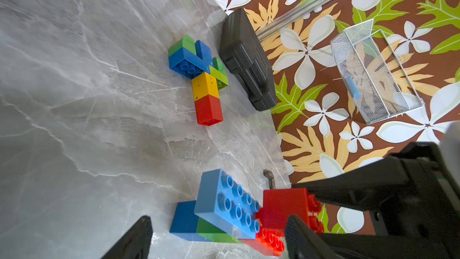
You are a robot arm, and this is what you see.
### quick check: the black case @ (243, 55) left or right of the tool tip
It's right for the black case @ (243, 55).

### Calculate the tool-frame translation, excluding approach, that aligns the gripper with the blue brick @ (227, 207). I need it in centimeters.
It's 0.7 centimeters to the right and 2.2 centimeters down.

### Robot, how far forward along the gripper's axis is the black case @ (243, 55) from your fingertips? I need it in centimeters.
38.2 centimeters.

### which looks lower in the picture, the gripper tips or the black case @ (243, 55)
In the picture, the gripper tips appear lower than the black case @ (243, 55).

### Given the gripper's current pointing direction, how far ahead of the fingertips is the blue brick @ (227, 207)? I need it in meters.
That'd be 0.030 meters.

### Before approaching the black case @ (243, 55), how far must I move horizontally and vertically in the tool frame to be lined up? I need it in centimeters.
To center the black case @ (243, 55) on the tool axis, the gripper moves 6.0 centimeters to the right and 4.0 centimeters up.

